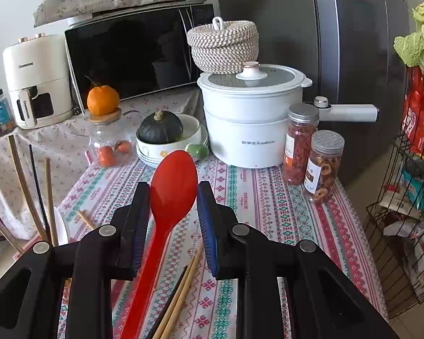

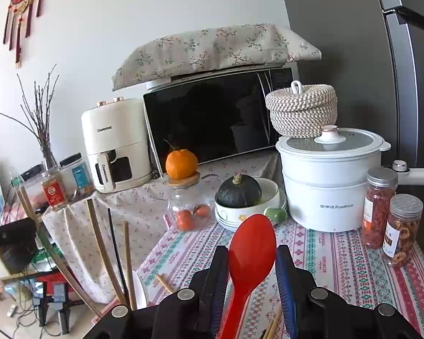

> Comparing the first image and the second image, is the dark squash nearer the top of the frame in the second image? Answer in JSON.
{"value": "no"}
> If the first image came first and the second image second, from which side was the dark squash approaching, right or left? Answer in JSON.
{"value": "left"}
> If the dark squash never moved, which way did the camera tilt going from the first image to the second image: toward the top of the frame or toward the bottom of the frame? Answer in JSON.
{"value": "toward the top of the frame"}
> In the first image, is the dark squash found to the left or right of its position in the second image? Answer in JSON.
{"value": "left"}
